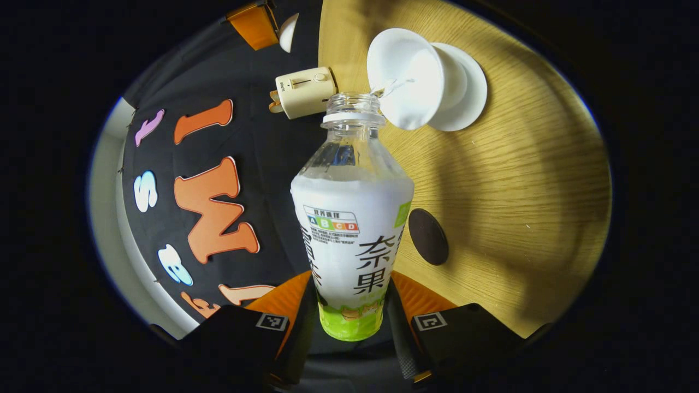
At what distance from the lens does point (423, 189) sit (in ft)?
0.704

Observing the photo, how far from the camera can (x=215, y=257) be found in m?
0.445

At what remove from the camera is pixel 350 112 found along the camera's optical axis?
75mm

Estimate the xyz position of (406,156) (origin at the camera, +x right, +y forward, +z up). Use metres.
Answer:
(0.080, 0.230, 0.067)

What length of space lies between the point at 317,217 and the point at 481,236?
155 mm

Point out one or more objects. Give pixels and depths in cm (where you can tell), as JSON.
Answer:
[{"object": "water bottle", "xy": [351, 228]}, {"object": "coaster", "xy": [428, 236], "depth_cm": 23.6}, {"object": "teacup", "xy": [406, 77]}, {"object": "table", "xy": [518, 164]}]

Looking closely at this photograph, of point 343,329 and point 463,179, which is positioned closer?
point 343,329

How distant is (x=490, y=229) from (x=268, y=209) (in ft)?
1.735

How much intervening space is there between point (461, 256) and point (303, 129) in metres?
0.563

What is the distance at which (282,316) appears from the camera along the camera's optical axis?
0.068 m

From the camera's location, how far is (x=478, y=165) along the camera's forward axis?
0.368 ft

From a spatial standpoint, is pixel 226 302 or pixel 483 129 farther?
pixel 226 302

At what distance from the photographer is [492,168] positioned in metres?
0.098

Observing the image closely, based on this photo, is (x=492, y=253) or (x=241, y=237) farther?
(x=241, y=237)

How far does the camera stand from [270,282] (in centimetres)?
48.2

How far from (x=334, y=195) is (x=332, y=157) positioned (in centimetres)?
2.3

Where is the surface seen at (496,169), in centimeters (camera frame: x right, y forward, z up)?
(11.0, 9.4, 2.5)

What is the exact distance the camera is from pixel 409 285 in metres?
0.106
